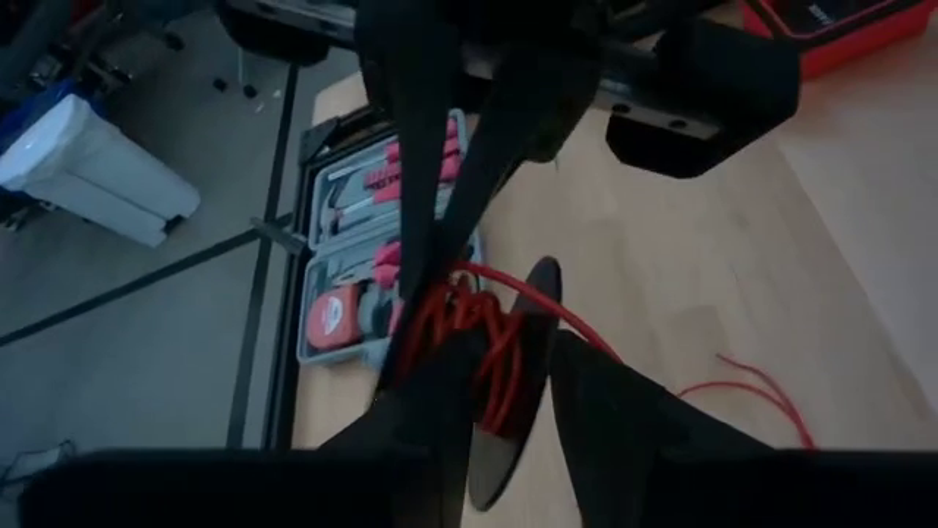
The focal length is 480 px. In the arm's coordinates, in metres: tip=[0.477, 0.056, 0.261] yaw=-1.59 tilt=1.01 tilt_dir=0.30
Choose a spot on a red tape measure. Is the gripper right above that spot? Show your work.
Red tape measure: at (330, 314)
Where the gripper would land: (521, 356)
Gap right in the image ~ -0.270 m
Gap up in the image ~ 0.174 m
Image right, in the arm's axes = (cos(yaw), sin(yaw)) = (cos(-1.59), sin(-1.59)) = (-0.019, -1.000)
Image up, in the arm's axes = (-sin(yaw), cos(yaw)) = (1.000, -0.019)
Move = gap right * image right + gap up * image up = -0.270 * (-0.019, -1.000) + 0.174 * (1.000, -0.019) = (0.179, 0.267) m
New position = tip + move = (0.477, 0.056) + (0.179, 0.267) = (0.656, 0.323) m
Length of the move = sqrt(0.179**2 + 0.267**2) = 0.321 m
Lined up (within 0.02 m)? 0.321 >= 0.02, so no
